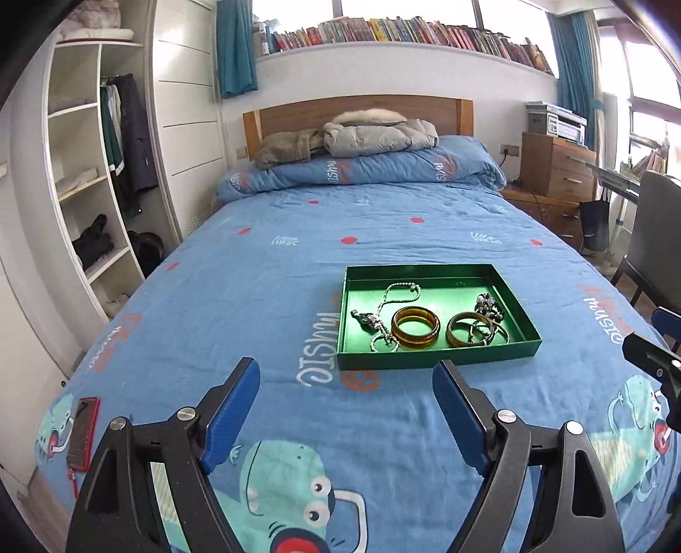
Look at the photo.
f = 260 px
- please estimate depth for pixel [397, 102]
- ~136.9 centimetres.
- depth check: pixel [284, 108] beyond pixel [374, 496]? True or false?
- True.
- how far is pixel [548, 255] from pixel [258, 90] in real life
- ~194.0 centimetres.
